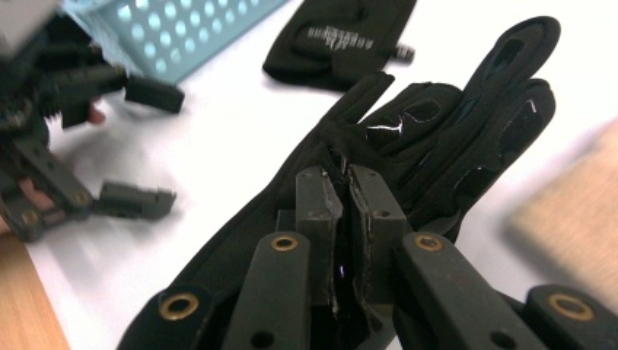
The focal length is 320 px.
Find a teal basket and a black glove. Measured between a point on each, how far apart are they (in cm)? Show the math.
Teal basket: at (159, 37), depth ≈ 24.5 cm
Black glove: at (335, 47), depth ≈ 23.4 cm
Gap in the image plane ≈ 13.7 cm
Depth gap = 24.5 − 23.4 = 1.1 cm
Straight-line distance = √(gap in the image plane² + depth gap²) = √(13.7² + 1.1²) = 13.7 cm
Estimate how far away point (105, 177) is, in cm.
23.1
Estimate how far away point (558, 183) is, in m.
0.141
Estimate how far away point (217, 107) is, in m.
0.249
